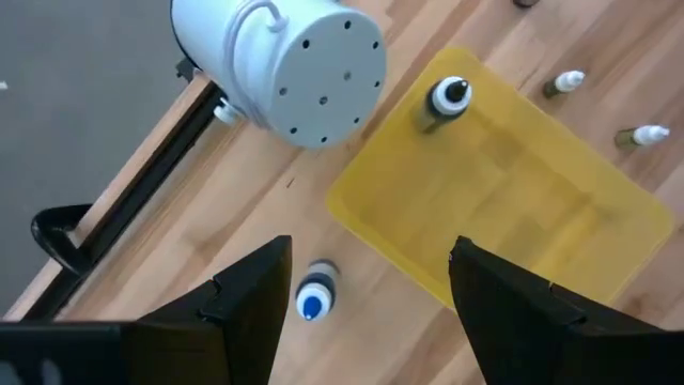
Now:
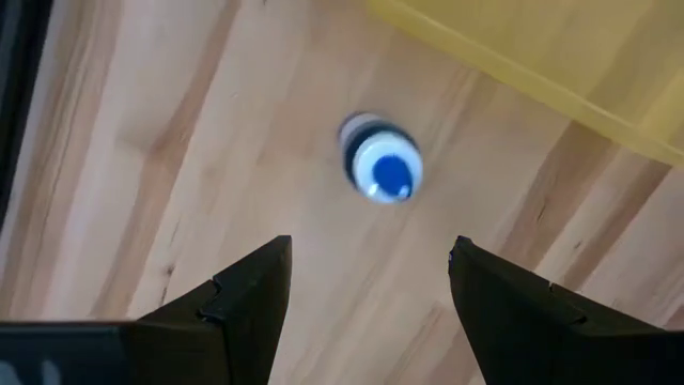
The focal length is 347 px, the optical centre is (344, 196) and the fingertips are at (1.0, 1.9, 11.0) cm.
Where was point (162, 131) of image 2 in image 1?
[209, 236]
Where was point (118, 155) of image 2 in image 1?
[179, 245]
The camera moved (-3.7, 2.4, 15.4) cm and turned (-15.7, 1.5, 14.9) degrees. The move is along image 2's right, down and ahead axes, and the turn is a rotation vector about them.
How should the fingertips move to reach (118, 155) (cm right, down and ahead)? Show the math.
Match in image 1: (179, 245)
Lens distortion: small
With the camera's turn undone = (179, 245) rotated by (15.7, -1.5, -14.9) degrees = (177, 192)
Disparity in x = 177 - 118 = 59 px
Pixels from centre = 177 - 344 = -167 px
Depth = (focal length * move right - pixels from centre * move ahead) / disparity = (347 * (-3.7) - (-167) * 15.4) / 59 = (-1283.9 - (-2571.8)) / 59 = 1287.9 / 59 = 21.8 cm
Right of the camera ≈ -14.4 cm
Down from the camera ≈ -2.6 cm
Offset = (right, down, depth) - fingertips = (-14.4, -2.6, 21.8) - (1.0, 1.9, 11.0) = (-15.4, -4.5, 10.8) cm
Is that point where the fingertips would close? no
